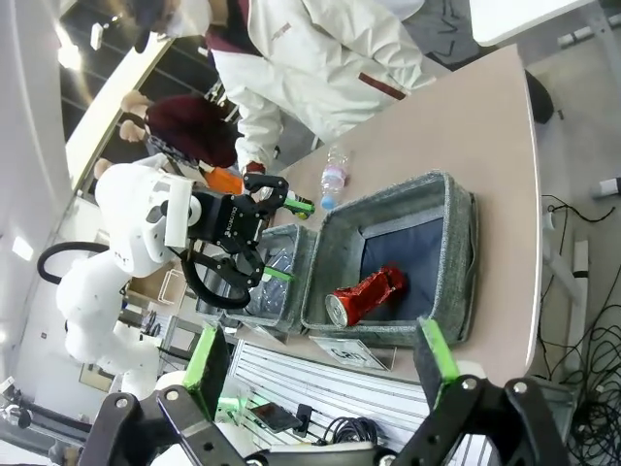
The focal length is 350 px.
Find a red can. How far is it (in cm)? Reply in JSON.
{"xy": [363, 294], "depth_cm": 49.4}
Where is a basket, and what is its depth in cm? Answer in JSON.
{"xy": [457, 233], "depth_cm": 41.8}
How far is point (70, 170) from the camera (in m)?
4.366
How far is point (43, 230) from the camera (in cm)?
387.4
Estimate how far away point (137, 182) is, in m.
0.450
